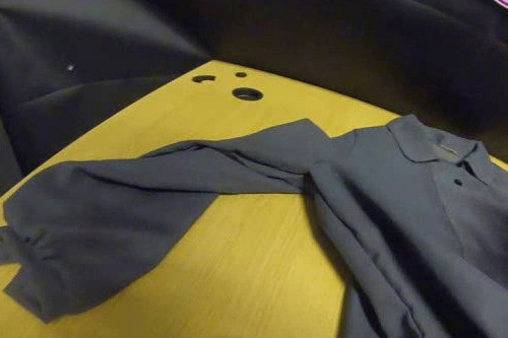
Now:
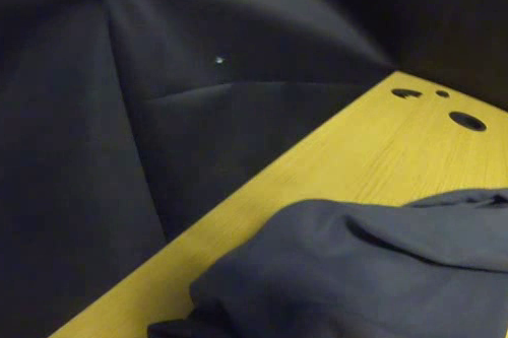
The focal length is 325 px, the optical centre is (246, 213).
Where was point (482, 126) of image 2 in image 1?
[259, 96]
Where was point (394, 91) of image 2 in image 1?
[194, 78]
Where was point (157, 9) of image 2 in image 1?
[24, 34]
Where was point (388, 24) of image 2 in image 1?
[197, 24]
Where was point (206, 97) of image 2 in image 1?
[60, 97]
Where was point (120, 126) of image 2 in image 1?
[0, 125]
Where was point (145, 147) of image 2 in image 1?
[19, 139]
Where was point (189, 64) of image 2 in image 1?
[46, 73]
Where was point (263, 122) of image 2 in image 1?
[105, 111]
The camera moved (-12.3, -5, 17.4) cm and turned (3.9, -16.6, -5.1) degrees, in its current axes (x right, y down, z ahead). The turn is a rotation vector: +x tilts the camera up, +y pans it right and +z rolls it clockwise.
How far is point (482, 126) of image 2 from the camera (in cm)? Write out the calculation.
Same point in image 1: (259, 96)
Lens distortion: too large to triangulate
Estimated depth ≈ 34.5 cm
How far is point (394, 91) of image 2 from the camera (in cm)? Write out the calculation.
Same point in image 1: (194, 78)
Lens distortion: too large to triangulate
Estimated depth ≈ 41.5 cm
